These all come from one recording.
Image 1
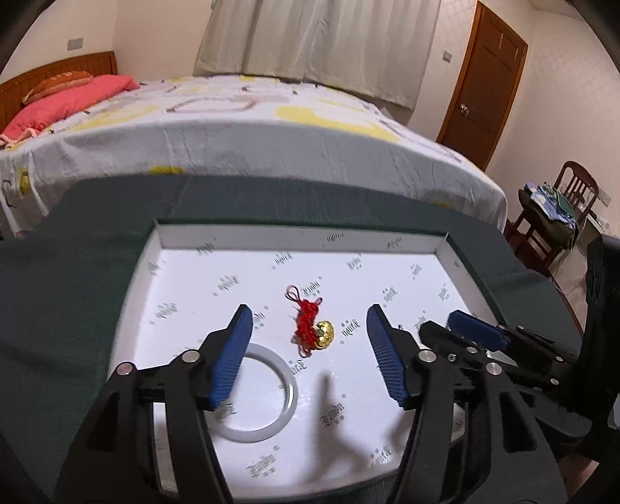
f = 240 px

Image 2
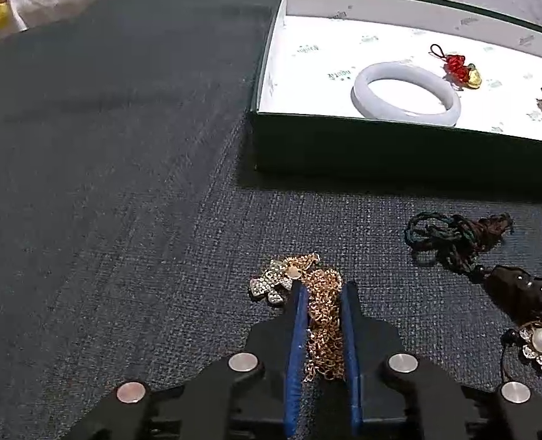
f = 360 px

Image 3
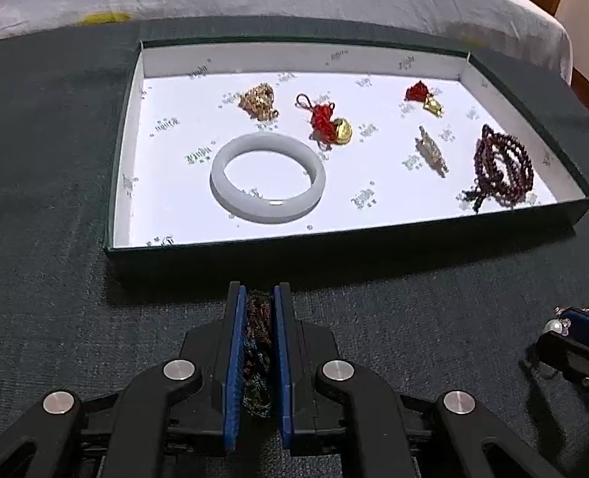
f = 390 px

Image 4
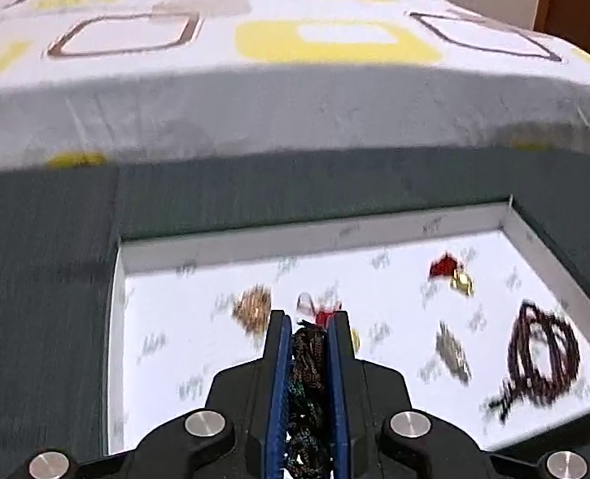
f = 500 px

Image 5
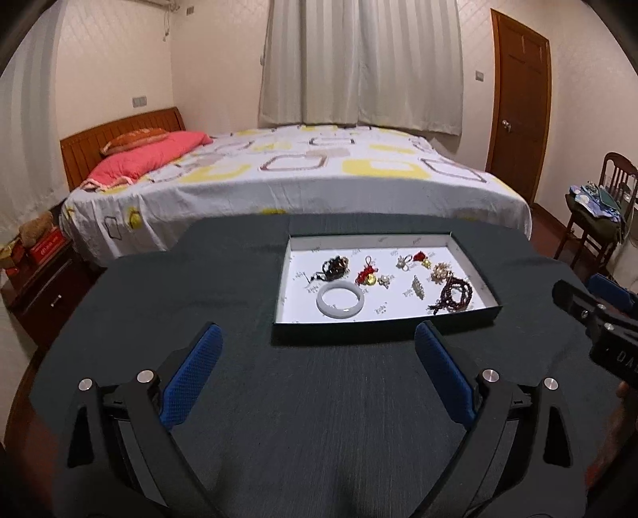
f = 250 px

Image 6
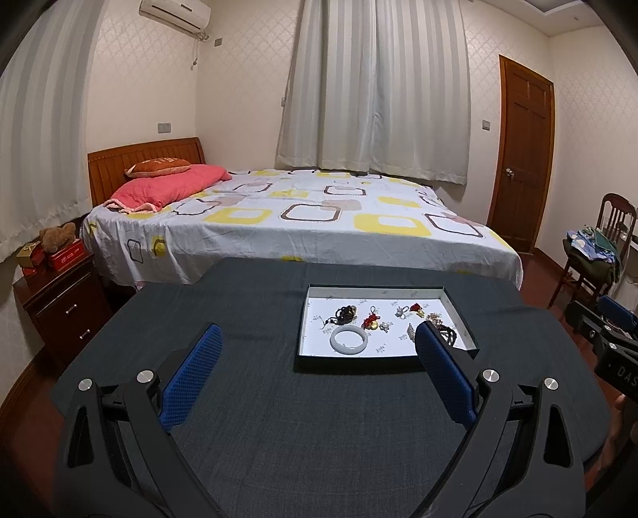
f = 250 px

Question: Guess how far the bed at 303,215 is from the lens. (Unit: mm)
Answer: 909

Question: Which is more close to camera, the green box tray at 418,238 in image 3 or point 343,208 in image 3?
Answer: green box tray at 418,238 in image 3

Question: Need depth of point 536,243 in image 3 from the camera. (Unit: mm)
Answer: 239

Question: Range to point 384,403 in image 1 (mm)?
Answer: 142

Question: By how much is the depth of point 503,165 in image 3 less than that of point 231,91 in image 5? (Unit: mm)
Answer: 1360

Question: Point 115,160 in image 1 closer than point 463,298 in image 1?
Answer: No.

